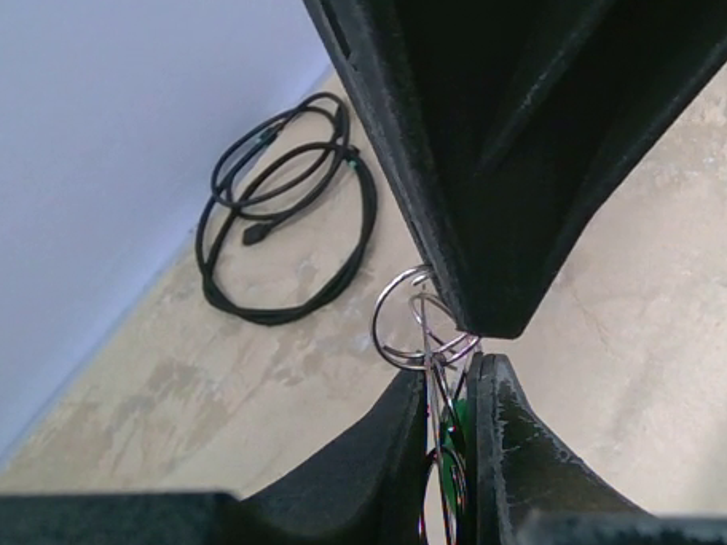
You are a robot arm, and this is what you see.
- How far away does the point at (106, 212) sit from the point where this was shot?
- 65.1 centimetres
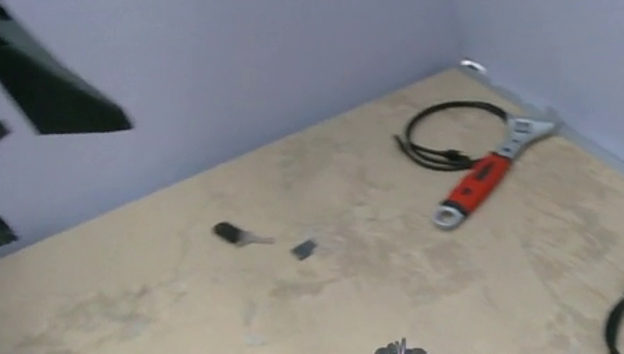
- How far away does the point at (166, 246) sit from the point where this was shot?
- 75.5 centimetres
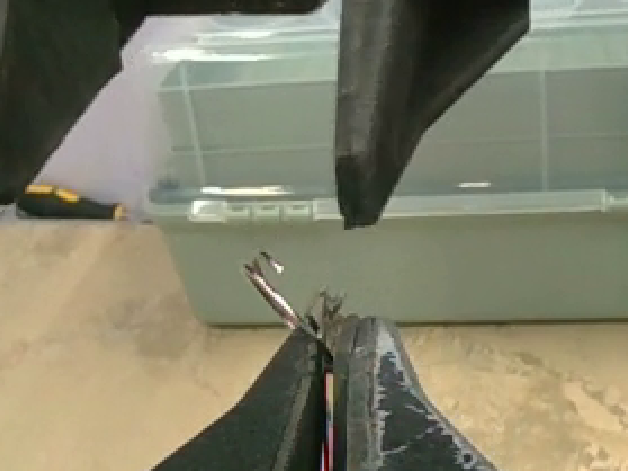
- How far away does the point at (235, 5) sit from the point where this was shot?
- 20.3 centimetres
